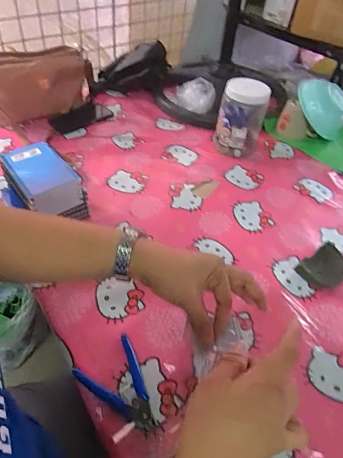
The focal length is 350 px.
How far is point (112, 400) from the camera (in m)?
0.45
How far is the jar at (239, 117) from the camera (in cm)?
81.8
